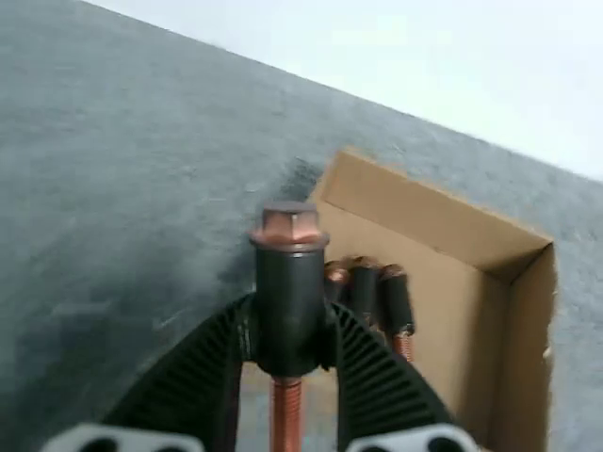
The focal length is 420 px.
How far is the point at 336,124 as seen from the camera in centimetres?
38.9

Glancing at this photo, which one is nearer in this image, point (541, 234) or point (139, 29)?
point (541, 234)

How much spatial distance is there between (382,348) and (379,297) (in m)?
0.171

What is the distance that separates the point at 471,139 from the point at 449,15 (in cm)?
12.0

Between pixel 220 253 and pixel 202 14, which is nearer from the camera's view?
pixel 220 253

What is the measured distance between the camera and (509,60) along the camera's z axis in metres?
0.356

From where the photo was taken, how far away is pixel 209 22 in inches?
16.00

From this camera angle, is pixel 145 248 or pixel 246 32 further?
pixel 246 32

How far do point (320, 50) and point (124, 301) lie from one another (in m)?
0.281

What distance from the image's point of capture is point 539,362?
230mm

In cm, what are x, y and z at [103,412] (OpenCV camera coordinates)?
(-10.2, 9.1, 20.8)

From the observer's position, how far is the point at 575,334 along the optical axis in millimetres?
294

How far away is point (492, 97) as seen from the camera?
1.252 ft

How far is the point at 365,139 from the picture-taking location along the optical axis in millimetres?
384

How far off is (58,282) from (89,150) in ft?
0.365

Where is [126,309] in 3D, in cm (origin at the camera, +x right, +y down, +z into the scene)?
(-10.6, 4.7, 24.2)

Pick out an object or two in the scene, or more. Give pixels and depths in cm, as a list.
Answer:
- sleeve [290, 302]: 11.7 cm

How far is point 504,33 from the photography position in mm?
342
